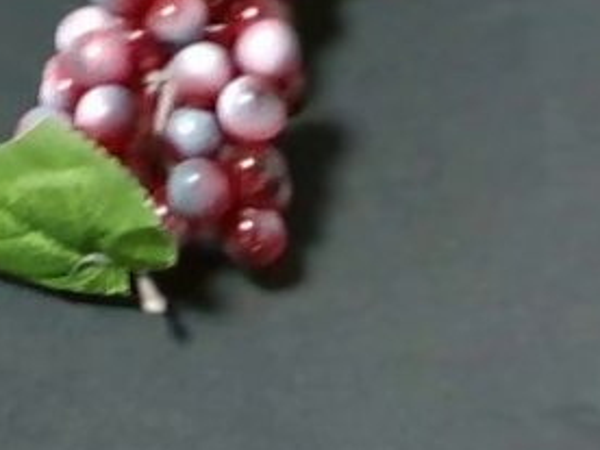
I need the actual distance from the surface at (211, 379) to the surface at (72, 157), not the on-screen one. Use m. Answer in JSON. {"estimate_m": 0.08}
How far does the camera sit from the surface at (72, 157) (m)? Answer in JSON. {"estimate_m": 0.36}
How far is the surface at (211, 379) from me, looking through this camera (m)? Answer in JSON. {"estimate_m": 0.40}
Need depth of the surface at (392, 327) from the camera. Use m. Answer in JSON. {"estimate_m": 0.41}
So how far away from us is the surface at (298, 31) in this picture (m)? Answer in JSON. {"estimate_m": 0.45}
Kindly provide the distance between the surface at (392, 327) and the surface at (577, 398). Use m. Answer in JSON. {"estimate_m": 0.06}
Checking: how far is the surface at (577, 398) from my camera right now (m)? Answer in JSON. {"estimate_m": 0.41}
The surface at (475, 140) — depth (m)? Answer in JSON. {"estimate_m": 0.44}
